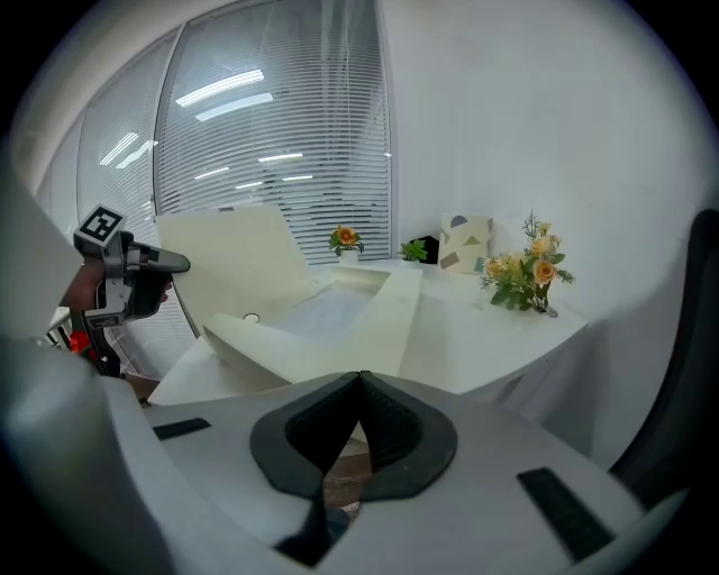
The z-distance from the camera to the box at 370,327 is 169 millimeters.
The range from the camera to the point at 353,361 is 133 millimeters.
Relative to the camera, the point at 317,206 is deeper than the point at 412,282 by 341 millimeters.
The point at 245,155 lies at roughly 492 millimeters from the camera.
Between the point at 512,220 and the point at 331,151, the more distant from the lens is the point at 331,151.
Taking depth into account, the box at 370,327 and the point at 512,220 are 568 millimeters apart.
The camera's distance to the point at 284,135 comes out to 498 millimeters.
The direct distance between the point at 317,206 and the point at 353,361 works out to 645 millimeters.
